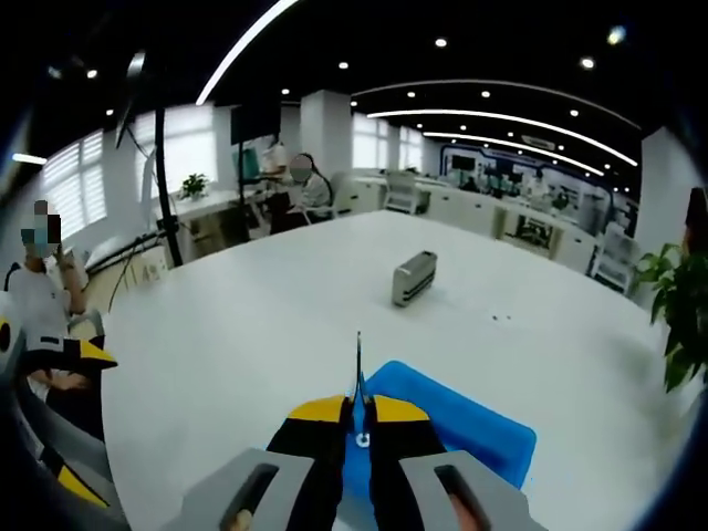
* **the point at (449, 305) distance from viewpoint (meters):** 0.40
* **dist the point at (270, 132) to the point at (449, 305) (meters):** 1.68
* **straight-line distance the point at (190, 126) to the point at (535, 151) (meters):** 7.30
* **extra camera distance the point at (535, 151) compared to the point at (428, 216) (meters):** 1.07
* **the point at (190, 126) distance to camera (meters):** 2.57
